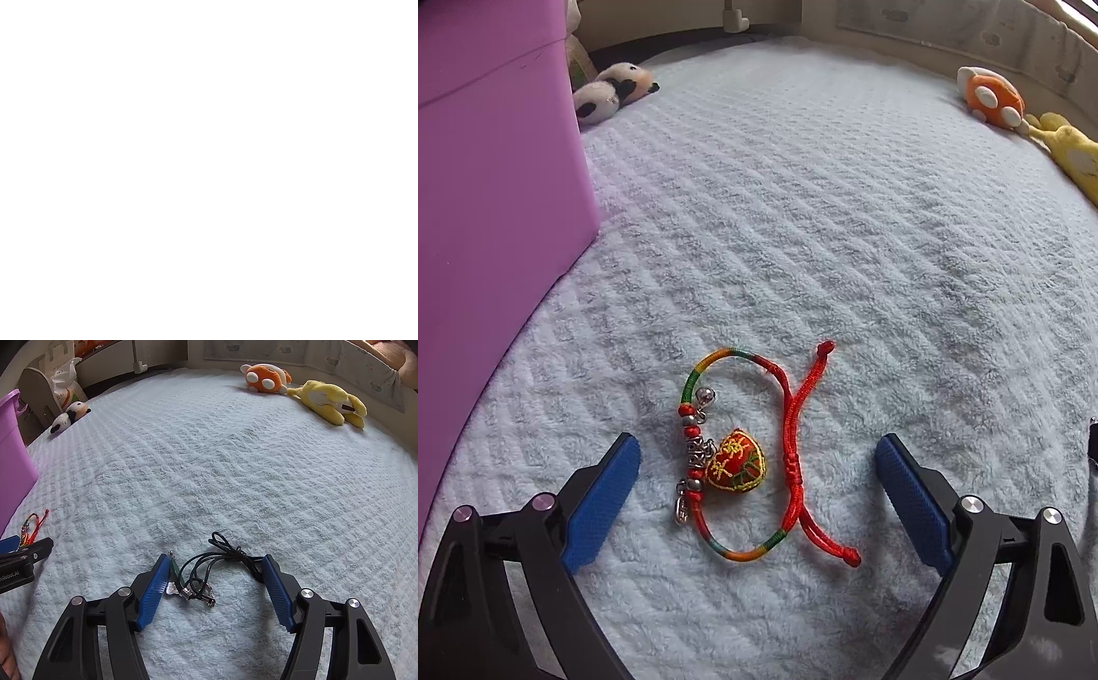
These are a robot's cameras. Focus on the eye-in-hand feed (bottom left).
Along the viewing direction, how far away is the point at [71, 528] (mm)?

~128 mm

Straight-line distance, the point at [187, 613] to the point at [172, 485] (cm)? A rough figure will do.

~11 cm

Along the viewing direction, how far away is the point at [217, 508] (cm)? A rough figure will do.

~14 cm

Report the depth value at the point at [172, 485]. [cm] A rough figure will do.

~16 cm

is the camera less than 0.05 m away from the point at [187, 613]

nope

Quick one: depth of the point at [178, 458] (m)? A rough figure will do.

~0.18 m

